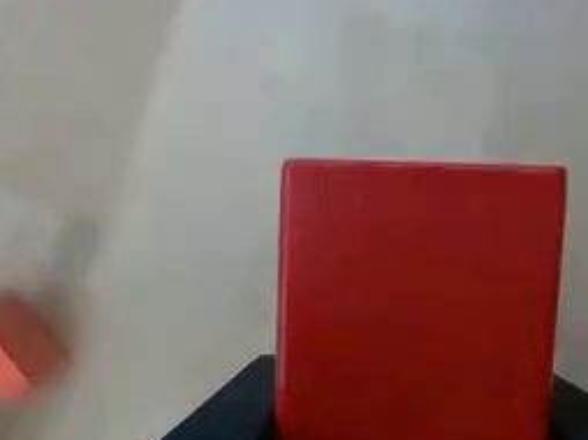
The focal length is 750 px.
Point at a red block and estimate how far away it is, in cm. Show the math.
Pixel: (422, 244)
Endpoints: (276, 416), (544, 424)
Span in pixels = √((544 - 276)² + (424 - 416)²) = 268 px
Real span ≈ 2.9 cm
Distance from the camera = focal length × real span / span in pixels = 750 × 2.9 / 268 = 8.1 cm
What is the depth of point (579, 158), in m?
0.208
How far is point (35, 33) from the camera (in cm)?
21.5
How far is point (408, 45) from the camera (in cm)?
20.9
